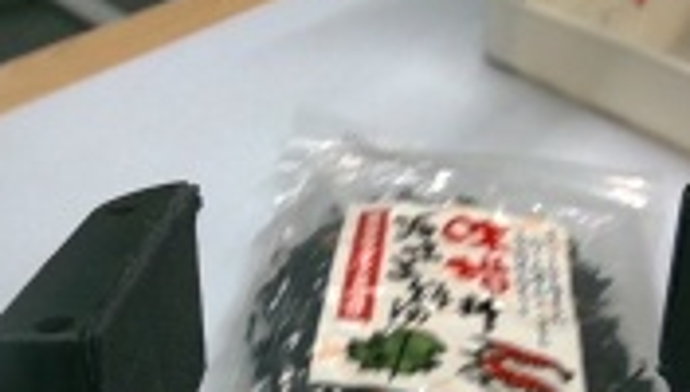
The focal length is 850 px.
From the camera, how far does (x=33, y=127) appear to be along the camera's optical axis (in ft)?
1.51

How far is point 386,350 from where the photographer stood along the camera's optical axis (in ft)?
1.00

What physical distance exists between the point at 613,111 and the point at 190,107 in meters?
0.24

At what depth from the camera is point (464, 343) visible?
1.028ft

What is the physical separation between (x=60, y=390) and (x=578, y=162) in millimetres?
397

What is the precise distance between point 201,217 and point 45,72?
7.16 inches

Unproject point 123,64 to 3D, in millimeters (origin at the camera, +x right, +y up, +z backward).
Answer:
(-131, 77, -525)

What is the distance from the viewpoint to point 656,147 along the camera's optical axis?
47.5 cm

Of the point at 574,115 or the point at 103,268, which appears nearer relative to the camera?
the point at 103,268

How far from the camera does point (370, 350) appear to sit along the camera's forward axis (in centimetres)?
30.4

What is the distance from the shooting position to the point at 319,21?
0.57m

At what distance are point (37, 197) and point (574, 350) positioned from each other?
0.26m

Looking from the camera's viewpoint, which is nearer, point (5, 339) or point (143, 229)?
point (5, 339)

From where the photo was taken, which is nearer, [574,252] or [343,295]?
[343,295]

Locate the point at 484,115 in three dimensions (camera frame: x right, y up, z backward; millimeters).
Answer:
(80, 45, -490)

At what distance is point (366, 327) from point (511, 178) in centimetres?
14.2

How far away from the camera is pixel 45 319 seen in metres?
0.08

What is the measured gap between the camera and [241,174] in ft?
1.43

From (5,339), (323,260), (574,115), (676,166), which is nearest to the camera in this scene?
(5,339)

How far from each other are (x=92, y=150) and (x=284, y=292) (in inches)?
6.40

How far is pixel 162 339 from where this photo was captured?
0.09m

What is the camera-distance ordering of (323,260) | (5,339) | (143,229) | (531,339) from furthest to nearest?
(323,260) > (531,339) > (143,229) > (5,339)

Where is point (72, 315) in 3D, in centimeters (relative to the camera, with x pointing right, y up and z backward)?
(-2.4, -1.1, -7.7)
